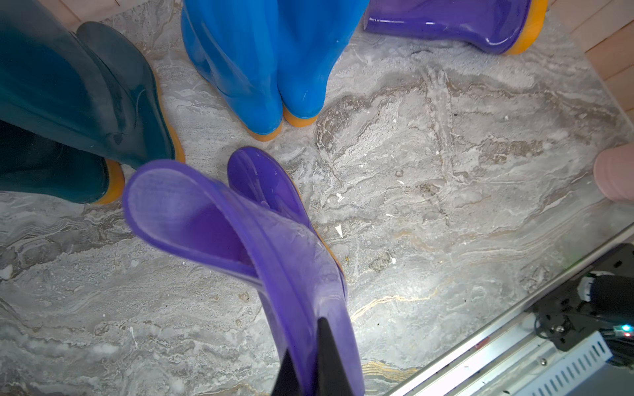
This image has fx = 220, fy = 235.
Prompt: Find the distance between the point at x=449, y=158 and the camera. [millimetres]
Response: Looks like 368 millimetres.

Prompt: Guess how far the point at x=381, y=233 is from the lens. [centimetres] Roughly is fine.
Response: About 34 centimetres from the camera.

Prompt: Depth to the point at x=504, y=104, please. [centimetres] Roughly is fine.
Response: I'd estimate 39 centimetres.

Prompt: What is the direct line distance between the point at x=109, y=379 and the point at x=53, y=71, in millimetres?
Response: Just about 352 millimetres.

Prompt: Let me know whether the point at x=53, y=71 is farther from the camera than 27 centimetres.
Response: no

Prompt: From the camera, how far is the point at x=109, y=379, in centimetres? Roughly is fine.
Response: The point at x=109, y=379 sits about 30 centimetres away.

